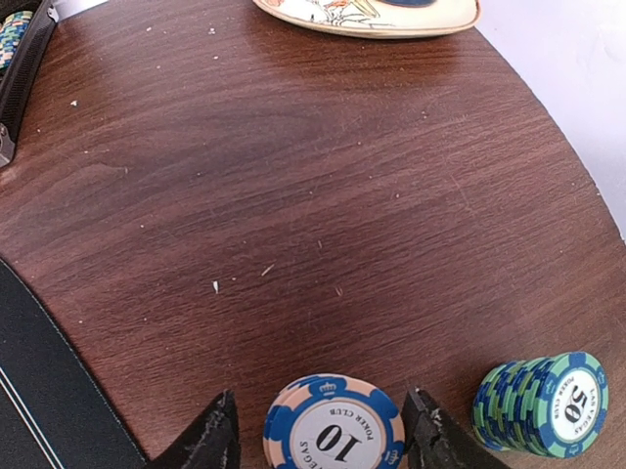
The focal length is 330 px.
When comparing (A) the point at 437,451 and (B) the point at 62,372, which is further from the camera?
(B) the point at 62,372

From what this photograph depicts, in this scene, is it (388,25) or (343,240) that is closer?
(343,240)

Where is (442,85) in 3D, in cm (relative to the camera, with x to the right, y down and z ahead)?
(8.3, -9.7, 19.5)

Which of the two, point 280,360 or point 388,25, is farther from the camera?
point 388,25

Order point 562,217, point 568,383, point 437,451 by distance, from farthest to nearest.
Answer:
point 562,217 > point 568,383 > point 437,451

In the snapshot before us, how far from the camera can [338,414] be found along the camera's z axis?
85 mm

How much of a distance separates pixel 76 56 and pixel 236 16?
13.8 centimetres

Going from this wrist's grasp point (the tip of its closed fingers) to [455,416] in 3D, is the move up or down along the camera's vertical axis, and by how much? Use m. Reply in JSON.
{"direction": "down", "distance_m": 0.026}

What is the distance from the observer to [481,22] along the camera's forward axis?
27.9 centimetres

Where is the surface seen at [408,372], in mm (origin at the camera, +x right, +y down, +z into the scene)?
(38, 59, 128)

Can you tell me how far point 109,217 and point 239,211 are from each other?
0.070m

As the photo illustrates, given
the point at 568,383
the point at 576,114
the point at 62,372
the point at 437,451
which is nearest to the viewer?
the point at 437,451

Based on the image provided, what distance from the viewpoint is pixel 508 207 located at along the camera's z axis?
0.531 ft

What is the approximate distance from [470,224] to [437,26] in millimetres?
150

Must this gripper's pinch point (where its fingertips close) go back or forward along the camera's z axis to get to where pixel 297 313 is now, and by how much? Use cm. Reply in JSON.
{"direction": "forward", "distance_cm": 4.3}

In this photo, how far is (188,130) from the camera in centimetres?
16.8

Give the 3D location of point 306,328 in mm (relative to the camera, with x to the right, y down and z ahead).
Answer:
(-5, 40, 133)

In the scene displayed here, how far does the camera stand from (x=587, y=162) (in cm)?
22.3

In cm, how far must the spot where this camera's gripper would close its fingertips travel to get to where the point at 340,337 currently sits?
4.3

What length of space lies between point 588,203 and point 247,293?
216 mm

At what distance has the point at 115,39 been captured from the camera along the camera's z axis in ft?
0.666

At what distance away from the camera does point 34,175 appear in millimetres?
152

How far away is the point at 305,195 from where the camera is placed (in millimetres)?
156

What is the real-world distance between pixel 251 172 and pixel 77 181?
10.4cm

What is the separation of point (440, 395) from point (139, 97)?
23.4 centimetres

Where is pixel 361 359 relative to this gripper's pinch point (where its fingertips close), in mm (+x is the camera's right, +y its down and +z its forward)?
(16, -2, 38)

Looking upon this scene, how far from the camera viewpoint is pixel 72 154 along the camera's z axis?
15.9 cm
